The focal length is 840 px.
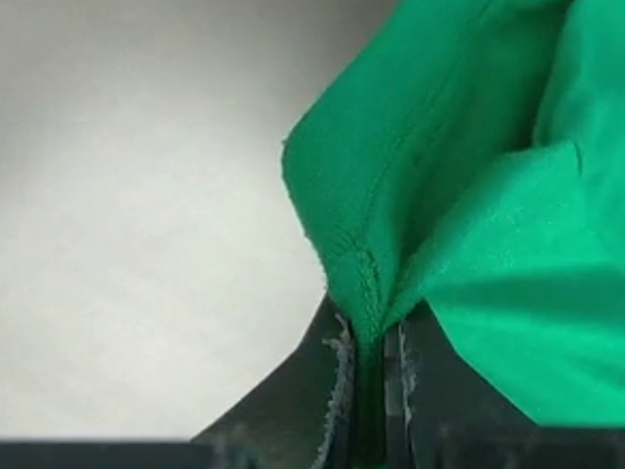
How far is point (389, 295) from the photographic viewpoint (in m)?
0.141

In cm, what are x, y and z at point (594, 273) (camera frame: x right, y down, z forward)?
(8.0, 1.1, 23.1)

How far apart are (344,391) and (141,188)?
14.0 cm

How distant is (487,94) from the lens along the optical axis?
0.201 meters

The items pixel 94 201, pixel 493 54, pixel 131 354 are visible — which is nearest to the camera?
pixel 493 54

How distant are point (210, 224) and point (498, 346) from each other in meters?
0.085

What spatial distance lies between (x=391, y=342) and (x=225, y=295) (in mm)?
139

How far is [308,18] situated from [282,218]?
0.190 ft

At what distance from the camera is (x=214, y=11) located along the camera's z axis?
20.3 cm

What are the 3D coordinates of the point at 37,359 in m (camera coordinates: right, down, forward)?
(-0.076, 0.035, 0.245)

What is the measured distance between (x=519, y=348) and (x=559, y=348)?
0.50 inches

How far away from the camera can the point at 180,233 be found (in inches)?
9.19

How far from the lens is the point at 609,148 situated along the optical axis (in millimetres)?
215

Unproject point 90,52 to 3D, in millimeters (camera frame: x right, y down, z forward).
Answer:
(-52, -43, 202)

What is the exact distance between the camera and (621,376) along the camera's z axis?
0.238 metres

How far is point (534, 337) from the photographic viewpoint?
0.225 meters

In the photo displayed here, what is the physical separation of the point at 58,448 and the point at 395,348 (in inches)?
3.04

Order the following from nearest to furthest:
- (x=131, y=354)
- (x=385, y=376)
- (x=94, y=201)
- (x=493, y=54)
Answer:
(x=385, y=376) < (x=493, y=54) < (x=94, y=201) < (x=131, y=354)

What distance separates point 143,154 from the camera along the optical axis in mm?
219

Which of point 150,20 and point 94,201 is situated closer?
point 150,20

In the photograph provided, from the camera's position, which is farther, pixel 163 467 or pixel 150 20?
pixel 150 20

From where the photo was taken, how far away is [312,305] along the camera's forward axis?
257 mm

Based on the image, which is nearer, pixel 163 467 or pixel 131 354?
pixel 163 467
